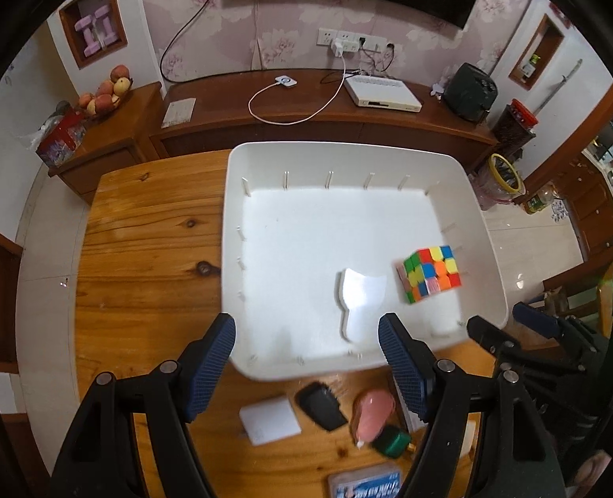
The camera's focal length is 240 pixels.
farther one between pixel (x=213, y=190) and pixel (x=251, y=157): pixel (x=213, y=190)
farther one between pixel (x=374, y=174) and the white scoop @ (x=359, y=302): pixel (x=374, y=174)
farther one between pixel (x=350, y=198) and pixel (x=414, y=119): pixel (x=414, y=119)
farther one between pixel (x=409, y=325) and pixel (x=201, y=422): pixel (x=409, y=325)
measured distance pixel (x=213, y=190) to the white scoop @ (x=359, y=302): 9.6 inches
Distance (pixel (x=374, y=174), pixel (x=201, y=422)): 15.2 inches
Euclidean distance pixel (x=409, y=325) to pixel (x=350, y=198): 7.4 inches
pixel (x=414, y=119)–pixel (x=251, y=157) distance: 36.3 inches
